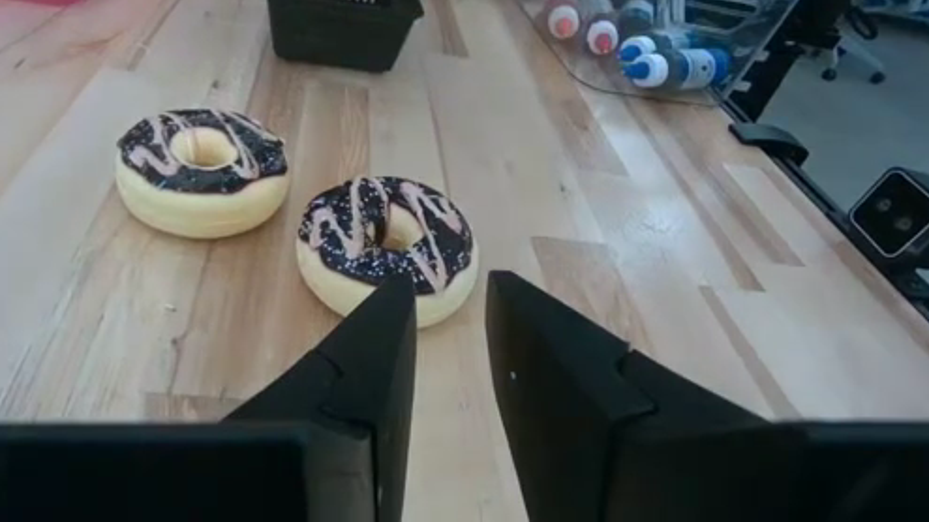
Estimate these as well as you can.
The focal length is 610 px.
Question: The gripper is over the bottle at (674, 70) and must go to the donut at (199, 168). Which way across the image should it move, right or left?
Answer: Left

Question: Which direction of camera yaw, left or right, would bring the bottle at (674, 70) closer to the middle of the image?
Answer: Right

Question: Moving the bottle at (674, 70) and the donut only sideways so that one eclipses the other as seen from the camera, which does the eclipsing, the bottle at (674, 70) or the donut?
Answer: The donut

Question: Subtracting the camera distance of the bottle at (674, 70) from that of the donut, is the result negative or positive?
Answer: Negative

